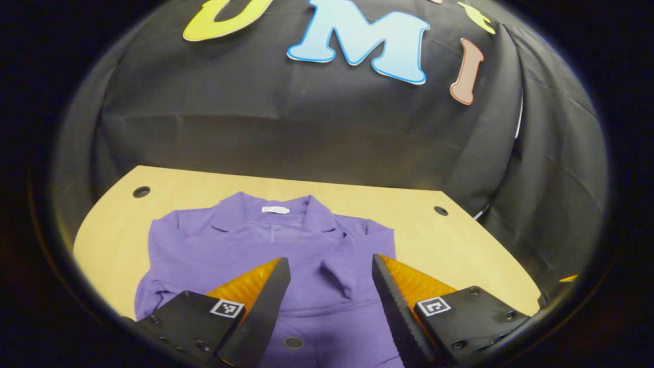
(1) Let me check the distance from point (426, 270) to point (274, 75). Give it in mm.
Solution: Approximately 588 mm
(2) Where along the depth axis is point (202, 178), counting from the camera (mm)?
Solution: Approximately 420 mm
(3) distance from camera to point (387, 275) (mm)?
Solution: Approximately 106 mm
(4) How far off is point (274, 75) from whoever took this picture (mm)?
Solution: Approximately 350 mm
(5) Which of point (426, 270) and point (327, 174) is at the front, depth-wise?
Solution: Point (426, 270)
(6) What's the depth to point (321, 218) (mm)?
Solution: Approximately 369 mm
(7) What distance separates point (388, 159) from the camera (mm)?
Solution: Approximately 545 mm
(8) In the actual world, point (321, 218) is how far from point (202, 178) (mm)?
Solution: Approximately 343 mm
